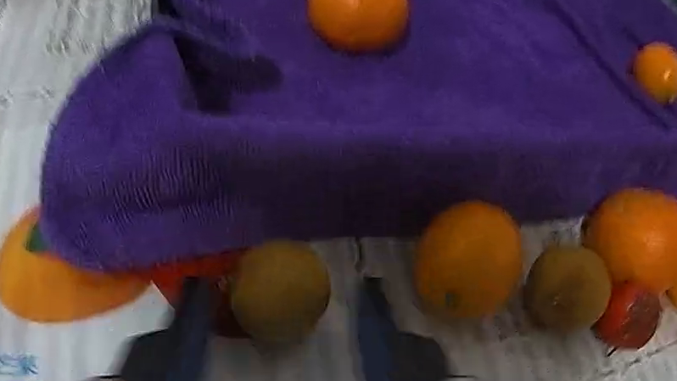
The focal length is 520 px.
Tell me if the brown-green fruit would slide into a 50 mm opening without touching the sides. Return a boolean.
True

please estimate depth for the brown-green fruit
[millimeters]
119

